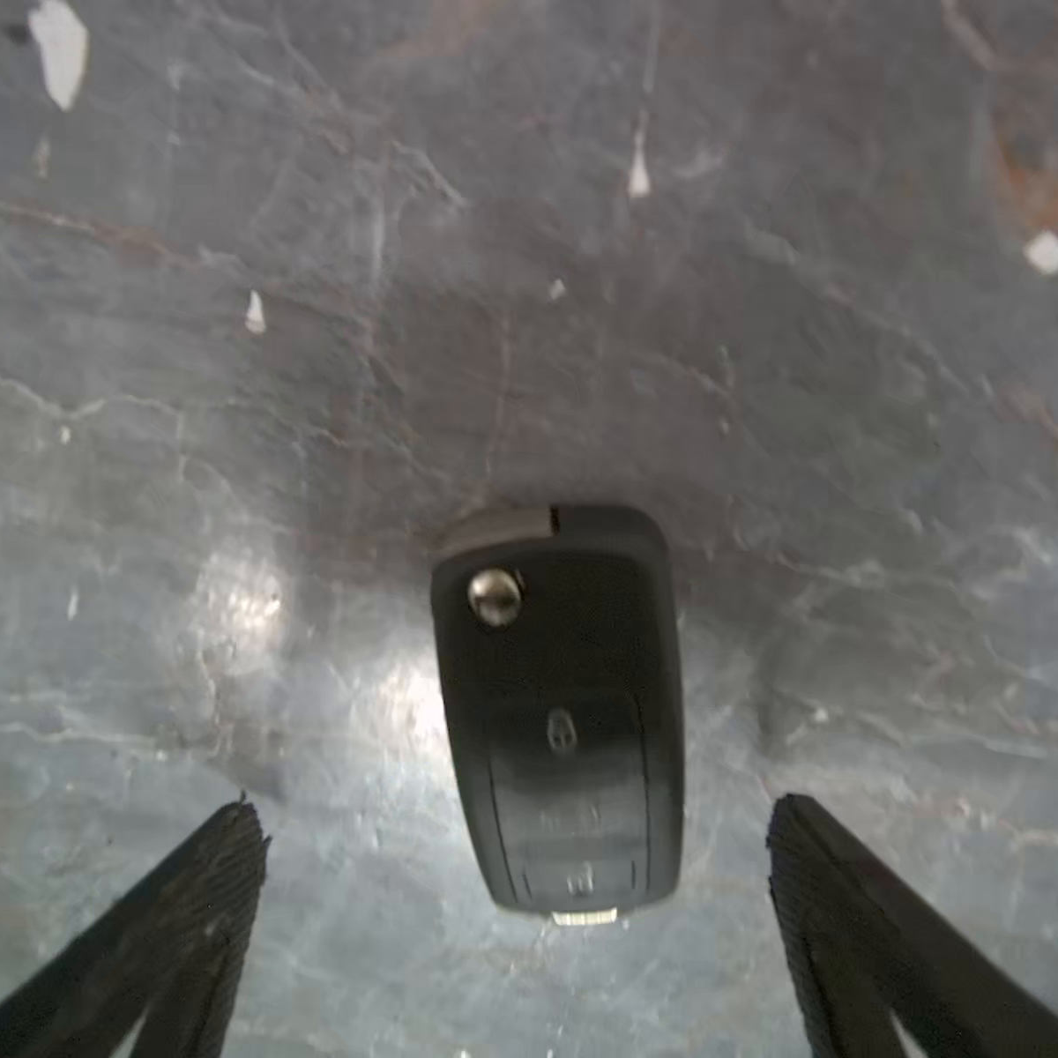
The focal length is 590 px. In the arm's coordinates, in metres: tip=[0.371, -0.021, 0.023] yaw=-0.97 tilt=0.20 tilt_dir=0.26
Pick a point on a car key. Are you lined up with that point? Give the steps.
Car key: pixel (555, 715)
Going straight down, the gripper lands at: (516, 841)
Error right in the image: about 0.006 m
Error up in the image: about 0.028 m
Image right, in the arm's axes = (cos(yaw), sin(yaw)) = (cos(-0.97), sin(-0.97)) = (0.565, -0.825)
Image up, in the arm's axes = (-sin(yaw), cos(yaw)) = (0.825, 0.565)
Move = error right * image right + error up * image up = 0.006 * (0.565, -0.825) + 0.028 * (0.825, 0.565) = (0.026, 0.011) m
Goal = tip + move = (0.371, -0.021) + (0.026, 0.011) = (0.397, -0.010) m
Length of the move = sqrt(0.026^2 + 0.011^2) = 0.028 m
Lined up (within 0.02 m)? 0.028 >= 0.02, so no
